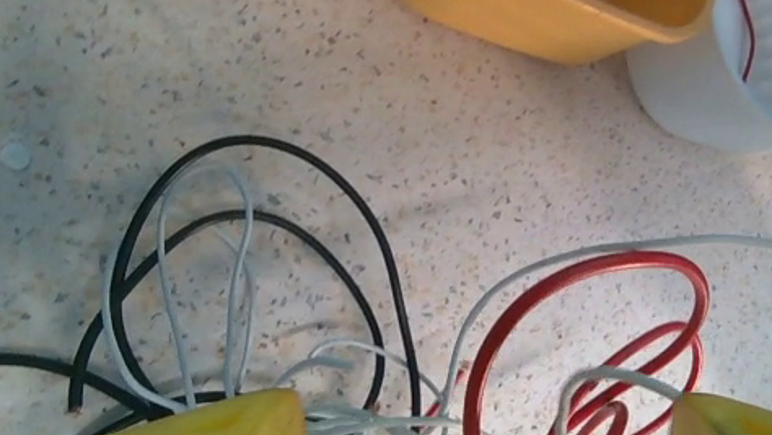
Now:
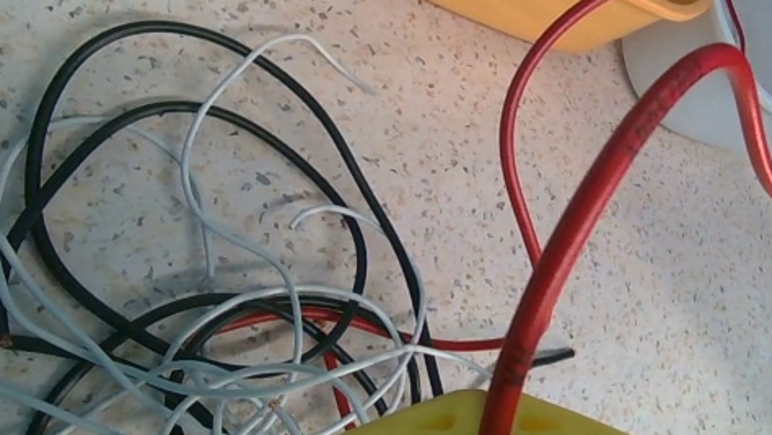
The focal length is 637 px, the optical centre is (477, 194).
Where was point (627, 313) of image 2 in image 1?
[616, 313]
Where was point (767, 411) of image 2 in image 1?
[752, 403]
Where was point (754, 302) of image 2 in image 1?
[746, 299]
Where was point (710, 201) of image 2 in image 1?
[708, 201]
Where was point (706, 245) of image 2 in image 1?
[700, 245]
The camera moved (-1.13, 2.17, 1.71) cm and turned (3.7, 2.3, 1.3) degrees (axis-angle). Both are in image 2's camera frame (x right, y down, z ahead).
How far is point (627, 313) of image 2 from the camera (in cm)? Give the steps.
Match in image 1: (616, 313)
Lens distortion: small
Corrected for the turn = (616, 313) rotated by (-3.7, -2.3, -1.3) degrees = (594, 352)
Shift in y = 352 − 313 = 39 px
Pixels from centre = 352 − 194 = 158 px
Depth = (focal length × move down − pixels from centre × move ahead) ÷ shift = (637 × 2.17 − 158 × 1.71) ÷ 39 = (1382.29 − 270.18) ÷ 39 = 1112.11 ÷ 39 = 28.5 cm
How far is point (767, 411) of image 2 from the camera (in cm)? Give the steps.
Match in image 1: (752, 403)
Lens distortion: small
Corrected for the turn = (752, 403) rotated by (-3.7, -2.3, -1.3) degrees = (733, 440)
Shift in x = 733 − 767 = -34 px
Pixels from centre = 733 − 477 = 256 px
Depth = (focal length × move right − pixels from centre × move ahead) ÷ shift = (637 × (-1.13) − 256 × 1.71) ÷ (-34) = (-719.81 − 437.76) ÷ (-34) = -1157.57 ÷ (-34) = 34.0 cm
